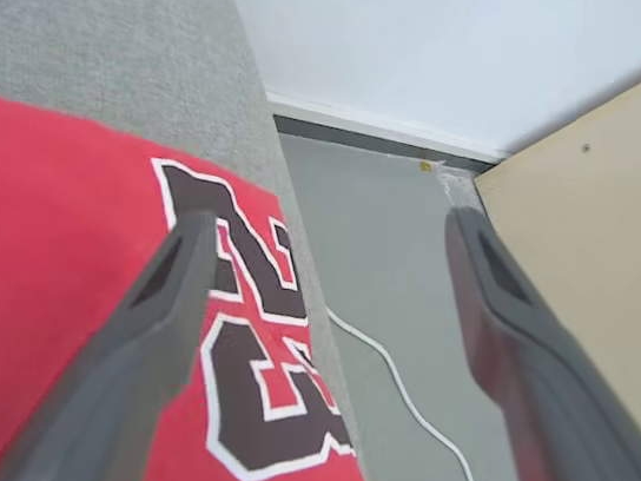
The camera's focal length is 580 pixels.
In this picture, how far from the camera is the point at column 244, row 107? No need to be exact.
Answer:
28 cm
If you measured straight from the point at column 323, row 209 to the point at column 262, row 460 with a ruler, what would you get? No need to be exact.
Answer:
67 cm
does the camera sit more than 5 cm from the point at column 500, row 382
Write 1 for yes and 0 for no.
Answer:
1
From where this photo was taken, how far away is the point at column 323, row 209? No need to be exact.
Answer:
82 cm
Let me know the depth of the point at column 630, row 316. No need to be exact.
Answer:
82 cm
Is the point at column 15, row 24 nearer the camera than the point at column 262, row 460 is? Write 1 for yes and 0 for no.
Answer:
0
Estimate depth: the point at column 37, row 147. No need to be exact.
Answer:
15 cm
